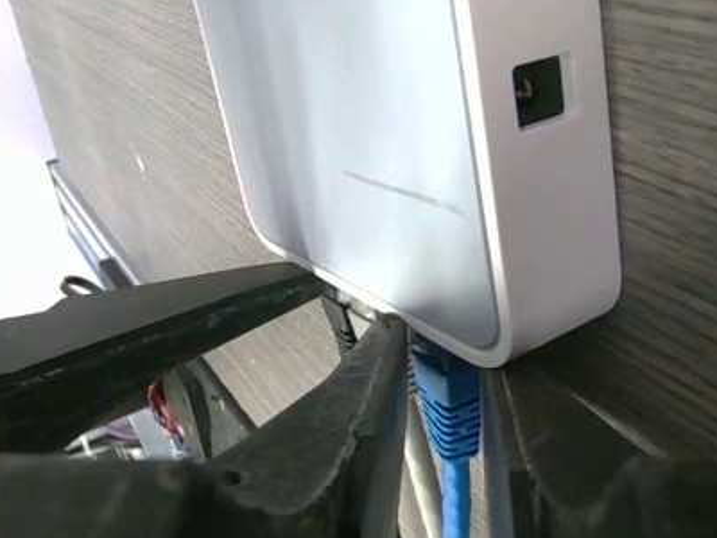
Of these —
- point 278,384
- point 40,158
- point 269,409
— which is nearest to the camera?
point 278,384

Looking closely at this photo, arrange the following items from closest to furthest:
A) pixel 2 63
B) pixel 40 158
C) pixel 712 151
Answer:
pixel 712 151 < pixel 2 63 < pixel 40 158

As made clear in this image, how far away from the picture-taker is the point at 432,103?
10.2cm

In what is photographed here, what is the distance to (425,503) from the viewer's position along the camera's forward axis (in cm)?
20.5

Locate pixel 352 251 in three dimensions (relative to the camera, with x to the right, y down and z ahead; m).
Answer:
(-0.001, -0.003, 0.144)

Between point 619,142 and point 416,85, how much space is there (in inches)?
1.16

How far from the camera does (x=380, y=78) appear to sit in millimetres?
112

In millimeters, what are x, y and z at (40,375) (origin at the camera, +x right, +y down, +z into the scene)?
(-52, 18, 138)

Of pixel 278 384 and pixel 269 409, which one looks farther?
pixel 269 409

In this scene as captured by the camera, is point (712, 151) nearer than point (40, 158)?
Yes

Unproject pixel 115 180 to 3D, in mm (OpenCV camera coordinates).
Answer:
(-142, -53, 481)

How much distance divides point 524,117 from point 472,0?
0.055ft

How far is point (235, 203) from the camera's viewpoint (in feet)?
0.916

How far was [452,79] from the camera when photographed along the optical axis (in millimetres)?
96

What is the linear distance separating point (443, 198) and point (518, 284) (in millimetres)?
16

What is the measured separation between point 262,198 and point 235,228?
4.51 inches

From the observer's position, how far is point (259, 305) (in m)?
0.160

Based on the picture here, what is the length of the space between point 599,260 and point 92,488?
8.8 cm

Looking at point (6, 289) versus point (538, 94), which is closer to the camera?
point (538, 94)

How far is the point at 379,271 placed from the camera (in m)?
0.136

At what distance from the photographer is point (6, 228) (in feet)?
2.505

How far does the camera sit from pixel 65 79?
1.718 ft

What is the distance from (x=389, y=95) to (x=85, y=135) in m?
0.451
